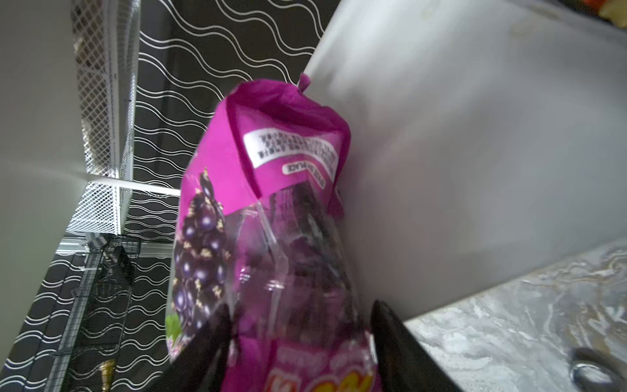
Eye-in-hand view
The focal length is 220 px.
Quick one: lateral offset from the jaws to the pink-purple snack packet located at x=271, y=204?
Left: 11 millimeters.
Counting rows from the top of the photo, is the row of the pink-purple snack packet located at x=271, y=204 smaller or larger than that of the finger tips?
Smaller.
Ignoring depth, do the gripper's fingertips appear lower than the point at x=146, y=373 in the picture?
No.
